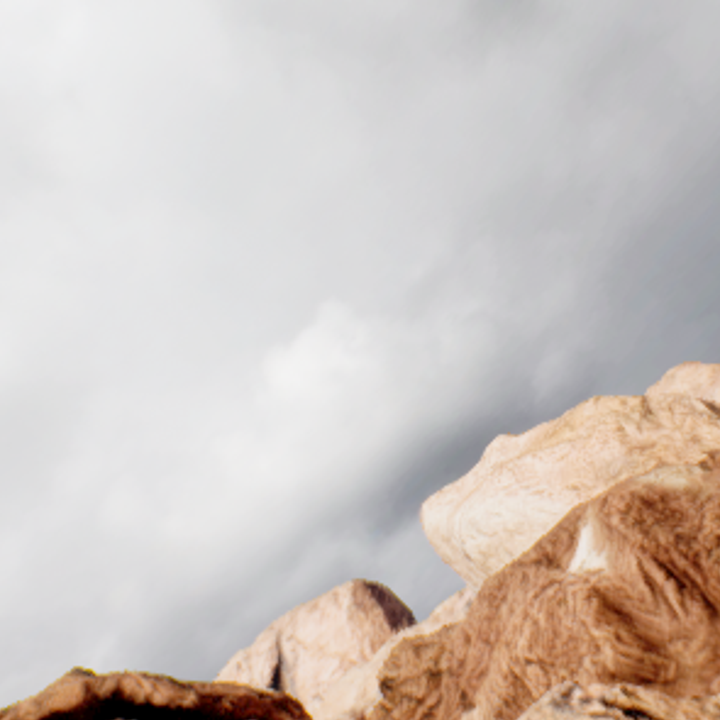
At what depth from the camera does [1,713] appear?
33657 mm

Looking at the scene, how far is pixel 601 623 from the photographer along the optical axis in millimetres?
21984

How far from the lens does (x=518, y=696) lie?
22704mm

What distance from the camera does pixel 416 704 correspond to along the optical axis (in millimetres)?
27551

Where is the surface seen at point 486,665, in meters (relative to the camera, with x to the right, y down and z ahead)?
(4.03, 8.86, 24.16)

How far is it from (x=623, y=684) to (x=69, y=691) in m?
23.0

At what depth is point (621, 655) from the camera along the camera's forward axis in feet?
70.0

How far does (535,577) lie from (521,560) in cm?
227

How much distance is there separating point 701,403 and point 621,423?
4.17 meters

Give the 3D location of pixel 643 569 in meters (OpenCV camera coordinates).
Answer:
(8.36, 5.98, 22.46)

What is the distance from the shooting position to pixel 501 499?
120 feet

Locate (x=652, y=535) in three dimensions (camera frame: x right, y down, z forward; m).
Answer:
(9.03, 5.23, 23.31)

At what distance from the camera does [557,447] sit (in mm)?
37053

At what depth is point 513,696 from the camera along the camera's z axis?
2276 cm

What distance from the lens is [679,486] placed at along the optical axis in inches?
986
